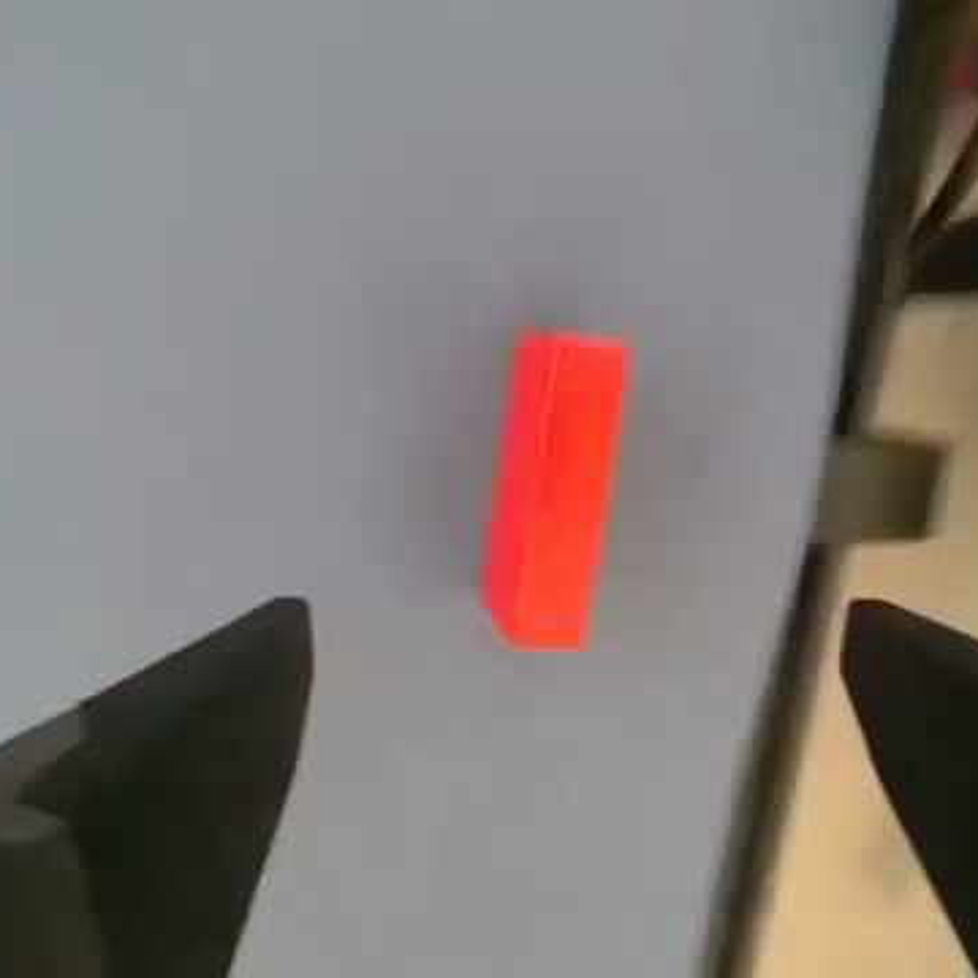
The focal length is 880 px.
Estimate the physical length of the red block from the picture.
I make the red block about 65 mm.
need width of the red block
I'd estimate 25 mm.
